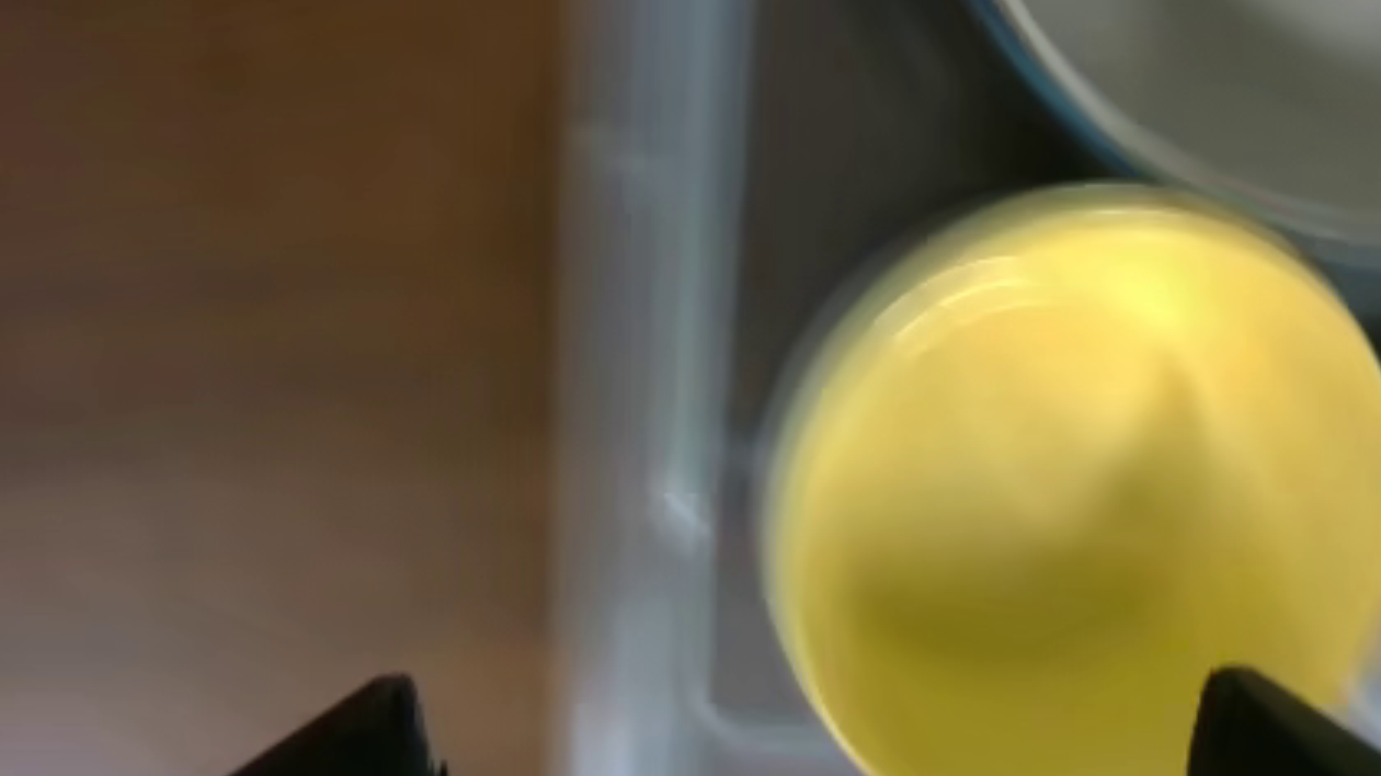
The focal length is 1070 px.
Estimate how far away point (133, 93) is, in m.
0.225
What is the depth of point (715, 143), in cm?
24.2
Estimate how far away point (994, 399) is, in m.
0.244
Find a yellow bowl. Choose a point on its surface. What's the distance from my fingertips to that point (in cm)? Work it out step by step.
Where the fingertips would meet: at (815, 728), depth ≈ 9.5 cm
Yellow bowl: at (1090, 498), depth ≈ 25.0 cm
Forward = object depth − fingertip depth = 25.0 − 9.5 = 15.5 cm
Right of the fingertips ≈ 6.2 cm
Down from the fingertips ≈ 0.1 cm
Total distance = √(forward² + right² + down²) = √(15.5² + 6.2² + 0.1²) = 16.7 cm
